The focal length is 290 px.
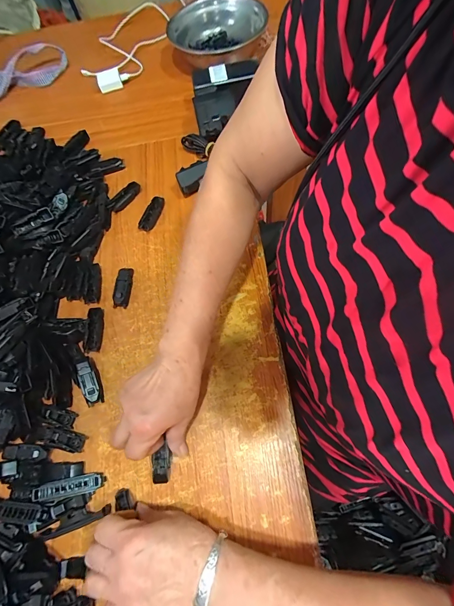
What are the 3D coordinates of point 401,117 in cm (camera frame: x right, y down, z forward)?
(9.4, -9.8, 16.4)

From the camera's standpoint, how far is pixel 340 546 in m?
0.518

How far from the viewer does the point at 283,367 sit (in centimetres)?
37.5

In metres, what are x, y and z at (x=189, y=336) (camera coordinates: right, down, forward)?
(-0.041, 0.039, 0.308)

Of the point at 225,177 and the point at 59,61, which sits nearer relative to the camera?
the point at 225,177

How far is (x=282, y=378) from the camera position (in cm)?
36.9

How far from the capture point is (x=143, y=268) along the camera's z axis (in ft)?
1.511

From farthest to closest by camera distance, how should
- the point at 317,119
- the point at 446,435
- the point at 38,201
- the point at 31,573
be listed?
the point at 38,201, the point at 31,573, the point at 317,119, the point at 446,435

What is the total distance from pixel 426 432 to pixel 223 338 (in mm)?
262

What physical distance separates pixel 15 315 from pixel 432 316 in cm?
46.6

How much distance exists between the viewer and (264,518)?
0.304m

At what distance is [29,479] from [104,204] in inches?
16.24

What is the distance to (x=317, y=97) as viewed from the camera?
20.8 centimetres

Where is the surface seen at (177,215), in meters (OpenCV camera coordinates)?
(-0.084, -0.142, 0.495)

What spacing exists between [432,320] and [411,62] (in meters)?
0.135

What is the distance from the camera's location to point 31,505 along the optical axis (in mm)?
309

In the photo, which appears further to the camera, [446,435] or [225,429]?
[225,429]

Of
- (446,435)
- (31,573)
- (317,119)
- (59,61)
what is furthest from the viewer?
(59,61)

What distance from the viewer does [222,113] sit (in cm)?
50.8

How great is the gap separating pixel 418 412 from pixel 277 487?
0.680 feet

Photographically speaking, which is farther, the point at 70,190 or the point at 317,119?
the point at 70,190

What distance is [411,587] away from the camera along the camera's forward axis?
0.668ft

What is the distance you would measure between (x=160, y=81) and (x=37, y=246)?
0.475 m
